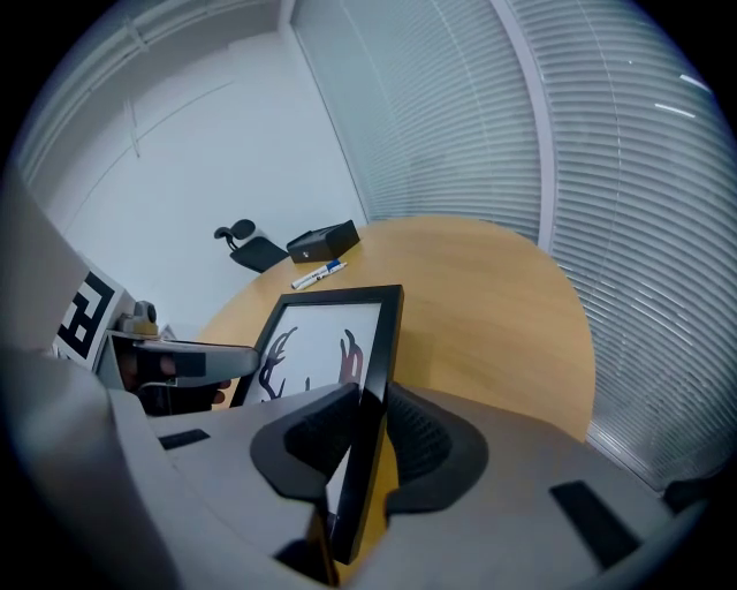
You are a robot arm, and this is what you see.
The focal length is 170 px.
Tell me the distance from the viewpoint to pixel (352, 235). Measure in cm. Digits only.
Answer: 59
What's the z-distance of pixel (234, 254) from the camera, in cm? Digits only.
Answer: 88
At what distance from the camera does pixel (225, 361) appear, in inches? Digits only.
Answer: 5
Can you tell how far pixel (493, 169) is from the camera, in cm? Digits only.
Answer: 39
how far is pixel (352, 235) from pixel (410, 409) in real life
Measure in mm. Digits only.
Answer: 584
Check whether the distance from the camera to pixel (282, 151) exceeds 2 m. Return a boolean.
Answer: false
